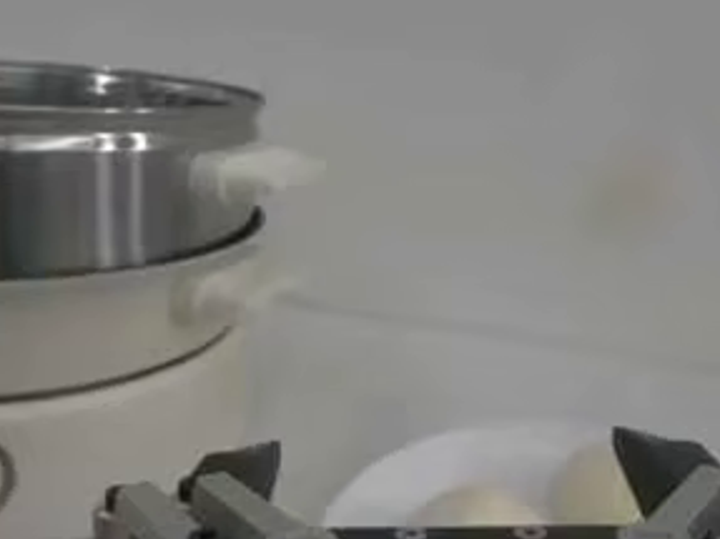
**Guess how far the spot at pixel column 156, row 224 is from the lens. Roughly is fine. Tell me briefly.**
Roughly 16 in from the viewpoint.

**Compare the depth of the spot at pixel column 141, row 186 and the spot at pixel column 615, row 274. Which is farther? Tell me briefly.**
It would be the spot at pixel column 615, row 274.

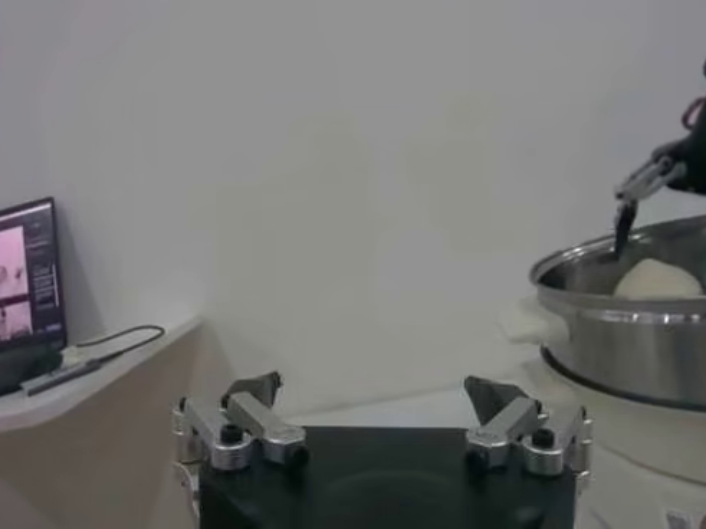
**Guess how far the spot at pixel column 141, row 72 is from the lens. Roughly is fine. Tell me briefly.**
Roughly 30 in from the viewpoint.

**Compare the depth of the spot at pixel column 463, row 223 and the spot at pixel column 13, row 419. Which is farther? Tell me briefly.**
It would be the spot at pixel column 463, row 223.

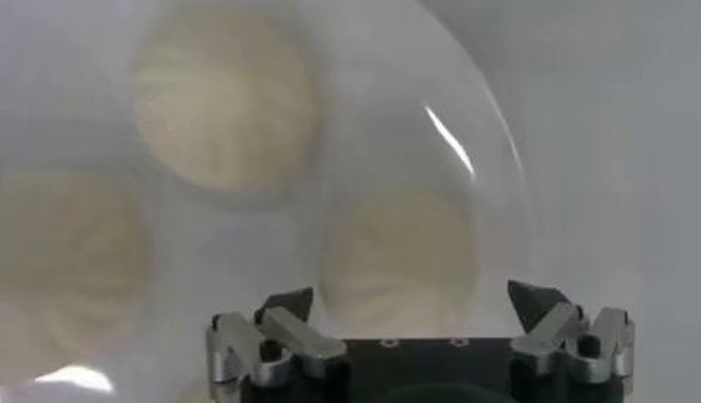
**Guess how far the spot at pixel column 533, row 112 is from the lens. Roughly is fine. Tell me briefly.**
Roughly 11 in from the viewpoint.

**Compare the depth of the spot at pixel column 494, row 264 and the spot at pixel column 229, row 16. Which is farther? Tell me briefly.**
It would be the spot at pixel column 494, row 264.

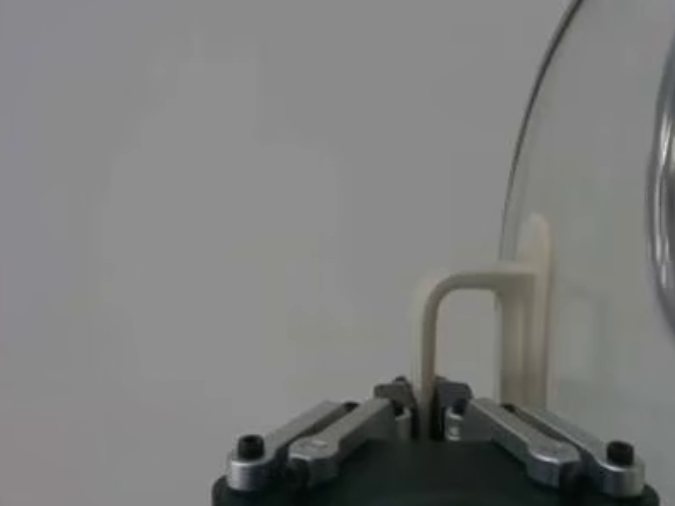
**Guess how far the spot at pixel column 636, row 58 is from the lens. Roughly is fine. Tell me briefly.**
Roughly 20 in from the viewpoint.

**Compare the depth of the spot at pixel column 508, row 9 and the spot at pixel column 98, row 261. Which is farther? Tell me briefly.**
It would be the spot at pixel column 98, row 261.

